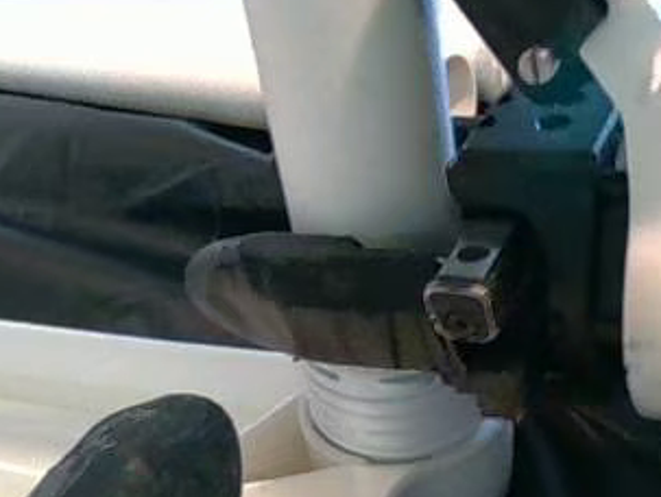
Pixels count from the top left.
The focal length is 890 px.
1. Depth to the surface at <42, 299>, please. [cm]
Approximately 34.4cm.
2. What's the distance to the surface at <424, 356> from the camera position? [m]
Approximately 0.174m.
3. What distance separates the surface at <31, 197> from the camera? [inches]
Approximately 15.5in.
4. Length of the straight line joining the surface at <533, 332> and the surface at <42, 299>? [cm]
Approximately 23.3cm.
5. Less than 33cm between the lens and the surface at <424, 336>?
Yes.
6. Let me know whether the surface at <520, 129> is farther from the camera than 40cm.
No.
